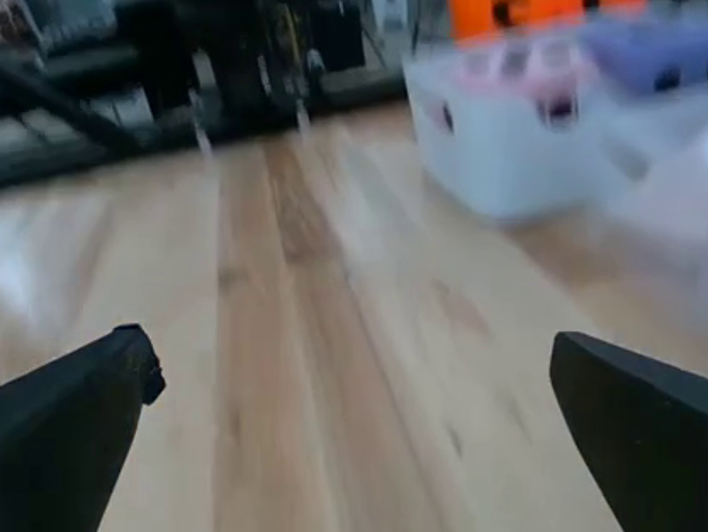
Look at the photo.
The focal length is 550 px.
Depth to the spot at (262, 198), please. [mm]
435 mm

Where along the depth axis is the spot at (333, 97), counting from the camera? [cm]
58.9 cm

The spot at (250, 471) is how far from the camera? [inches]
8.4 in

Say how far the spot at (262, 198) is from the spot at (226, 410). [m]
0.226 m

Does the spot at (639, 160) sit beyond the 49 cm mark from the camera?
No

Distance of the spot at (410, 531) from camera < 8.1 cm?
No

